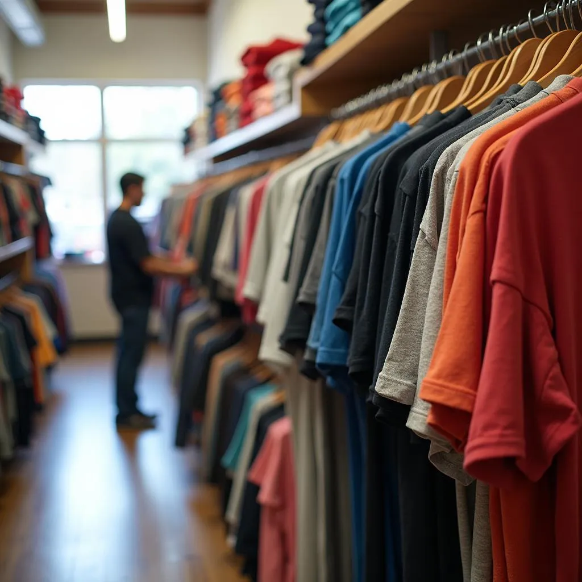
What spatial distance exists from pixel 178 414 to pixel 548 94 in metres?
3.27

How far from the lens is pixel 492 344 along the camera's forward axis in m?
0.99

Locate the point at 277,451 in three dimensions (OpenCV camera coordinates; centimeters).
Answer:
(-5, 57, 268)

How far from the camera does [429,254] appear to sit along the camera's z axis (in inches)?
47.9

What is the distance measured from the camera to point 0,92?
207 inches

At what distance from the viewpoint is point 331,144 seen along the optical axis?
2242 millimetres

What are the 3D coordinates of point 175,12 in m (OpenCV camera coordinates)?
(-1.31, -3.18, 8.58)

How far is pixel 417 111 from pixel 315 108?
1.02 meters

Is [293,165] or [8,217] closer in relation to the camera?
[293,165]

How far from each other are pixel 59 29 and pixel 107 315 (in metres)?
3.28

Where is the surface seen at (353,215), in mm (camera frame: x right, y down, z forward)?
(133, -160, 1600)

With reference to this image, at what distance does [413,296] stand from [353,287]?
0.93 ft

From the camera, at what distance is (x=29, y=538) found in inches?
138

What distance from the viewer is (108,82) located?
28.4 ft

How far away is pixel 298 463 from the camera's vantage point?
95.3 inches

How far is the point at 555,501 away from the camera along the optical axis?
1.13m

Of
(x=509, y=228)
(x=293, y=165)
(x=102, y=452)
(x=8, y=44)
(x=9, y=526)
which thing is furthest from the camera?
(x=8, y=44)

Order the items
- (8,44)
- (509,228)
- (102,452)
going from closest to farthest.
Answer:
1. (509,228)
2. (102,452)
3. (8,44)

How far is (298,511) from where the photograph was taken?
2.41 meters

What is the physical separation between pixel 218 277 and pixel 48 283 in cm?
354

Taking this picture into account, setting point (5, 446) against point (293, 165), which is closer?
point (293, 165)

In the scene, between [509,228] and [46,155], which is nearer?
[509,228]

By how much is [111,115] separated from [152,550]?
649 centimetres
